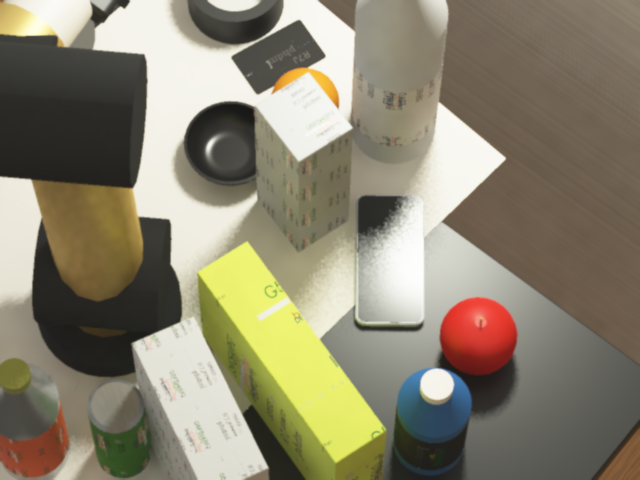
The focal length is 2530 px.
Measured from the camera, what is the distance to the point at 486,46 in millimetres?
3016

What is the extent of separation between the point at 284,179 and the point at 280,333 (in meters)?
0.17

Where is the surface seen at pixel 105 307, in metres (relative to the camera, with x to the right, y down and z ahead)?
(-0.202, 0.064, 2.378)

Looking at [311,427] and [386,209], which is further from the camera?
[386,209]

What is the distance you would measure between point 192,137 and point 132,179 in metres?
0.53

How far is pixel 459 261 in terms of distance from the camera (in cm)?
253.9

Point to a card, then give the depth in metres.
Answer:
(278,56), 2.632 metres

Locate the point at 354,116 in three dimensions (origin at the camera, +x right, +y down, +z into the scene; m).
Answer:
(0.035, -0.125, 2.547)

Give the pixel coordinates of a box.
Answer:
(303, 161)

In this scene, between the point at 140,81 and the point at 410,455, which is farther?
the point at 410,455

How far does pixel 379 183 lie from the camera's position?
2.57m

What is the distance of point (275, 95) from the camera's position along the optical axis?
2.38m

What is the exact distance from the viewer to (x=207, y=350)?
225.3 centimetres

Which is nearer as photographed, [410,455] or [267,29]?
[410,455]

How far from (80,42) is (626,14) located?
59.1cm

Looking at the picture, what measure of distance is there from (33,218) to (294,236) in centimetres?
26.7

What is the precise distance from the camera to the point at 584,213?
3182 millimetres

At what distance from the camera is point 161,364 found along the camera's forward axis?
224.7cm

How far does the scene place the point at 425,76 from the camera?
7.963ft
